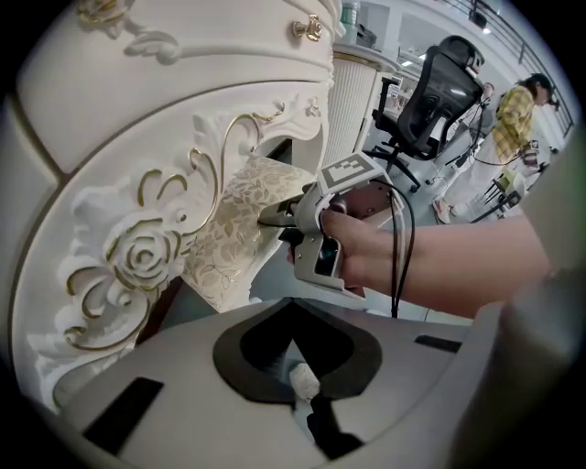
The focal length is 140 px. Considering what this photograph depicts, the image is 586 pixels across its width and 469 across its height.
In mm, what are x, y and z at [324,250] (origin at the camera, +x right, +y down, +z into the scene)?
(31, 16, 130)

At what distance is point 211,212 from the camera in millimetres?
98

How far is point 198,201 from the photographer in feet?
0.274

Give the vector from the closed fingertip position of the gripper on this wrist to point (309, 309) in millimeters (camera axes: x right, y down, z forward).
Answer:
(3, -3, -25)

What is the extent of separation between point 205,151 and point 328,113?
635 millimetres

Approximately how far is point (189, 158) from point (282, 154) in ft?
3.950

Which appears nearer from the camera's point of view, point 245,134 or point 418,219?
point 245,134

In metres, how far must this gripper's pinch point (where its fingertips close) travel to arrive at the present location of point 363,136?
0.812

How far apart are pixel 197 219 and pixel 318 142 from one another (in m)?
0.407

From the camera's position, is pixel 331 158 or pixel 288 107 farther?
pixel 331 158

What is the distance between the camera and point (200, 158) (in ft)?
0.233

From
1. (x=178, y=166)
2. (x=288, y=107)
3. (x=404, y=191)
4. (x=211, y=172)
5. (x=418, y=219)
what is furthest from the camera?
(x=404, y=191)

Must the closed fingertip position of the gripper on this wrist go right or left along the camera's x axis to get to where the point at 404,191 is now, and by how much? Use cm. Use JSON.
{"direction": "right", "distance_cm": 92.9}

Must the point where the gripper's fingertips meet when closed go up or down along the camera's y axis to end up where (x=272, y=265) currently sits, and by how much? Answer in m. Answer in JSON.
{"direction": "down", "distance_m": 0.107}

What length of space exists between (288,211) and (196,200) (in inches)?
4.48

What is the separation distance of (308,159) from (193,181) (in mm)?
430

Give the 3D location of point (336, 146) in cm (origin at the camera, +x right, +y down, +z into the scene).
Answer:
(21.4, -42.6, 59.1)

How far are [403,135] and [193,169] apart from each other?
3.673 feet

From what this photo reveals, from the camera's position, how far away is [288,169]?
303 mm

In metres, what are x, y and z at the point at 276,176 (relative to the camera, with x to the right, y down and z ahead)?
(-0.036, -0.125, 0.287)

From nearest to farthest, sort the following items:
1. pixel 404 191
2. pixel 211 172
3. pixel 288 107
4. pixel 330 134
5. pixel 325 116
1. pixel 211 172
2. pixel 288 107
3. pixel 325 116
4. pixel 330 134
5. pixel 404 191

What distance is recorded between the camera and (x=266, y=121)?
108 mm

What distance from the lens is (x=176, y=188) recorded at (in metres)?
0.065

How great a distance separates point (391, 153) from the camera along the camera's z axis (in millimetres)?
962

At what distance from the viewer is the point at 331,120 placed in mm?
488

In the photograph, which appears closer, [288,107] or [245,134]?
[245,134]

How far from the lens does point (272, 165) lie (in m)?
0.305
